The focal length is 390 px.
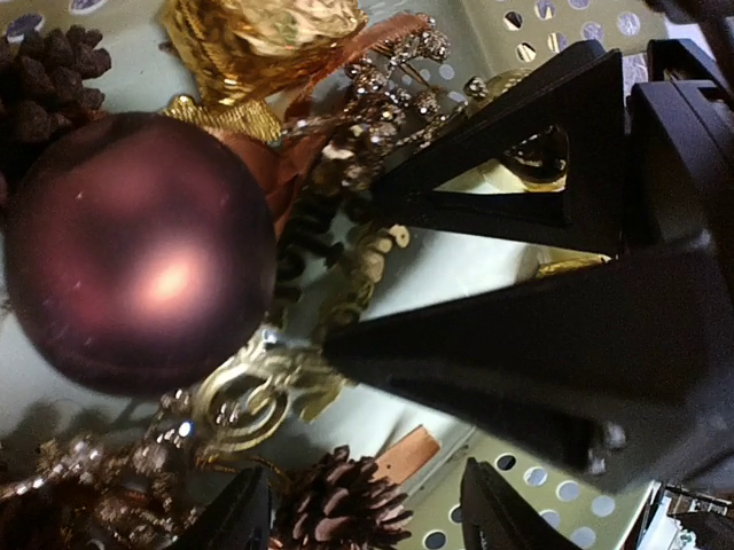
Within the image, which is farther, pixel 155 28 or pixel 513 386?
pixel 155 28

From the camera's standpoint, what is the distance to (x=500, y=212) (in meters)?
0.115

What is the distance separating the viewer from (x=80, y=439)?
0.074 m

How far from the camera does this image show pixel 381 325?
3.08 inches

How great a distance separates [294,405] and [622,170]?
0.114 metres

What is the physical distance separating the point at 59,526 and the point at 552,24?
23.1cm

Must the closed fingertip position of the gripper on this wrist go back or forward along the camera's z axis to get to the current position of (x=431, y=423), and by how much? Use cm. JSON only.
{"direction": "forward", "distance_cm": 5.3}

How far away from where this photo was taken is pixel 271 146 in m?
0.093

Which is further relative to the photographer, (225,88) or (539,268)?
(539,268)

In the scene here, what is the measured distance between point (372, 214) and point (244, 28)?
69 millimetres

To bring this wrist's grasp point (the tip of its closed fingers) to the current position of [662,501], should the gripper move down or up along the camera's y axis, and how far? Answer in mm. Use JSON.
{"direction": "down", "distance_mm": 443}

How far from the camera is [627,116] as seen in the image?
78 mm

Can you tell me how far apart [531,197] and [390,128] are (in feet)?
0.163

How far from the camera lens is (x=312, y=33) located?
2.78 inches

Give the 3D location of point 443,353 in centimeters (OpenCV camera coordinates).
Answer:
(1.4, 1.3, 6.4)

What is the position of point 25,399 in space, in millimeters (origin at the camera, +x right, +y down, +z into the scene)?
(-79, 29, 68)

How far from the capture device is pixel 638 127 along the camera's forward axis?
0.067 meters

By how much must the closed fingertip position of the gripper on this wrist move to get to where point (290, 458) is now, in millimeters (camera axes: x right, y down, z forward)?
(-23, 2, 18)

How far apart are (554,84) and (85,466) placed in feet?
0.492

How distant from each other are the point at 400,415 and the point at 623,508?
0.093m

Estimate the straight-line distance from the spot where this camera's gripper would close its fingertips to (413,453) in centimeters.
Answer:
4.6

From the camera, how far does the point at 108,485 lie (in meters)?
0.078

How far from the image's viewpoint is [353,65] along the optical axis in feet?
0.344

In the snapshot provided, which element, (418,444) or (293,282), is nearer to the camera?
(293,282)

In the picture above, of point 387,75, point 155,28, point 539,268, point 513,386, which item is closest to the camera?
point 513,386

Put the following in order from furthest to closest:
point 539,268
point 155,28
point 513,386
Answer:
point 539,268, point 155,28, point 513,386

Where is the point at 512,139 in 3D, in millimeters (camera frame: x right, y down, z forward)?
(41, -36, 94)
